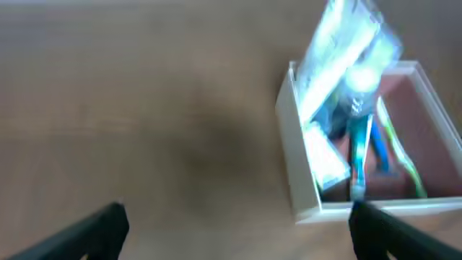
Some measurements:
Tell me how the hand must move, in its own frame, to be at the Pantene tube at (349, 27). Answer in mm.
right: 109, up: 63, forward: 168
